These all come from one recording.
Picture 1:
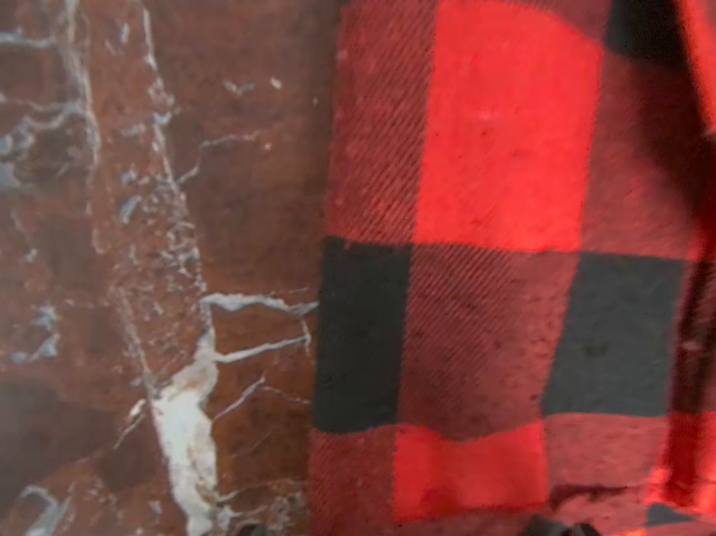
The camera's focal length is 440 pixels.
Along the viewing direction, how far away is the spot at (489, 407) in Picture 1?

87 mm

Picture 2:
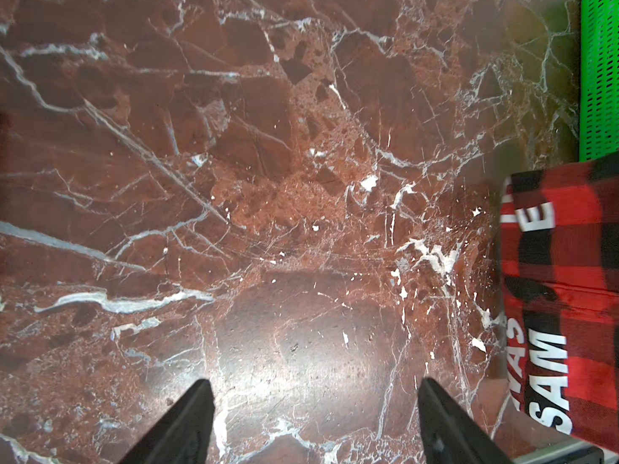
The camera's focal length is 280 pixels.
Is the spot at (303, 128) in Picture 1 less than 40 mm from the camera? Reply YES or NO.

NO

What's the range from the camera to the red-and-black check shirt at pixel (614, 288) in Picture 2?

246 mm

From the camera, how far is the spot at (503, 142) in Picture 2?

373 mm

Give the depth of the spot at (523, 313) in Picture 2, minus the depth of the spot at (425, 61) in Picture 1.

242 mm

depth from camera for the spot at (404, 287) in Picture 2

321 mm

